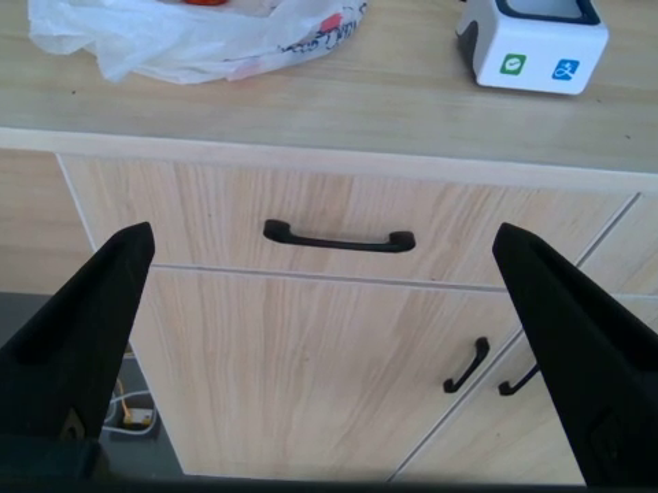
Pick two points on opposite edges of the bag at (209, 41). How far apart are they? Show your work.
True span ≈ 26.1 cm
Endpoints: (33, 41), (342, 41)
Span in pixels = 342 − 33 = 309 px
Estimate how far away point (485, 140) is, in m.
0.361
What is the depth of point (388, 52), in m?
0.449
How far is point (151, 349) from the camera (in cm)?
58.4
